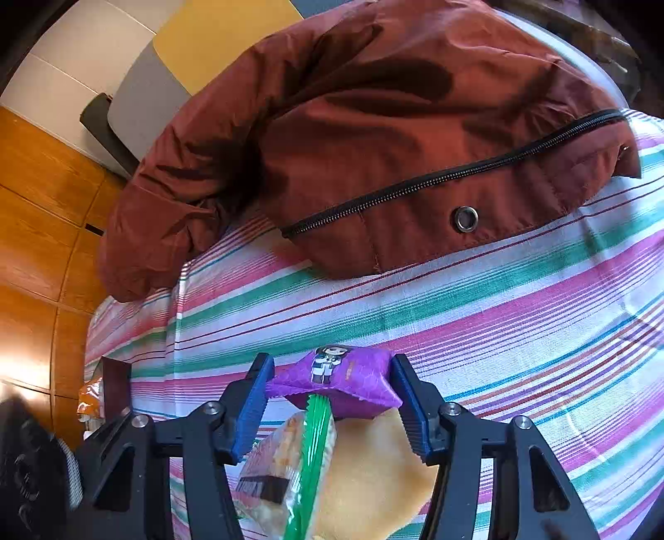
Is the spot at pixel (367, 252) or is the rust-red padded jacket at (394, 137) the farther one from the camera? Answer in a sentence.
The spot at pixel (367, 252) is farther.
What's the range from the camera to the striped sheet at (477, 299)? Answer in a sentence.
It's 12.2 cm away.
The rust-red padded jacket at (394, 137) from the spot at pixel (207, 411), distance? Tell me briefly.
About 15.0 cm.
